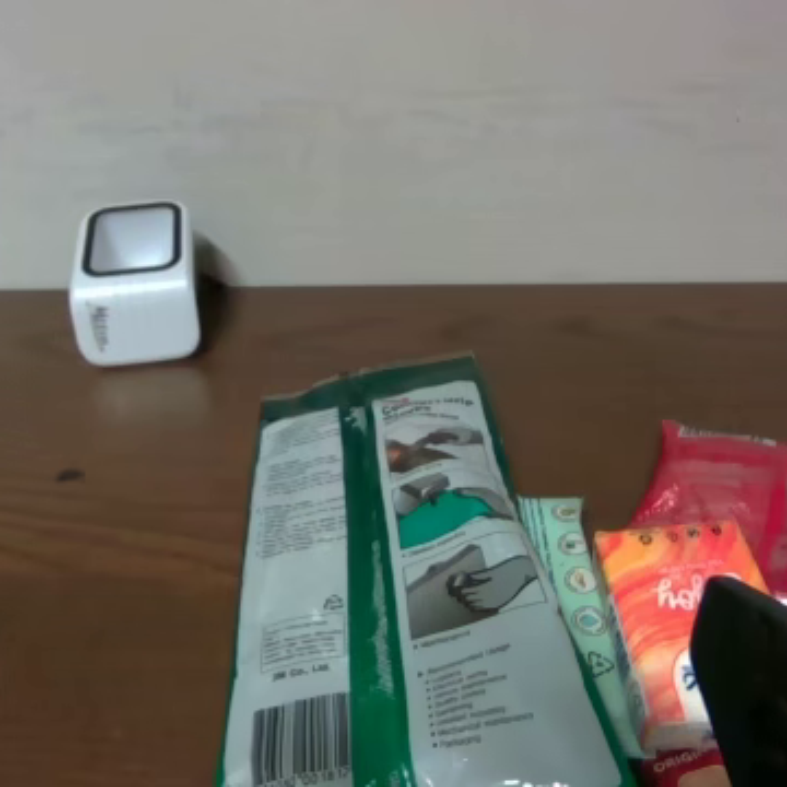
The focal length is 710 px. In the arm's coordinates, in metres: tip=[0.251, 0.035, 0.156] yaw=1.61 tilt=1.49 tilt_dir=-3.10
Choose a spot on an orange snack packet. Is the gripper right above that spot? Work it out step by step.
Orange snack packet: pixel (659, 560)
Spot straight below the gripper: below the picture
Gap right in the picture ≈ 0.112 m
Gap up in the picture ≈ 0.129 m
Picture right, in the arm's axes = (cos(yaw), sin(yaw)) = (cos(1.61), sin(1.61)) = (-0.039, 0.999)
Picture up, in the arm's axes = (-sin(yaw), cos(yaw)) = (-0.999, -0.039)
Move = gap right * picture right + gap up * picture up = 0.112 * (-0.039, 0.999) + 0.129 * (-0.999, -0.039) = (-0.133, 0.107) m
Goal = tip + move = (0.251, 0.035) + (-0.133, 0.107) = (0.118, 0.142) m
Length of the move = sqrt((-0.133)^2 + 0.107^2) = 0.171 m
Lined up (within 0.02 m)? 0.171 >= 0.02, so no
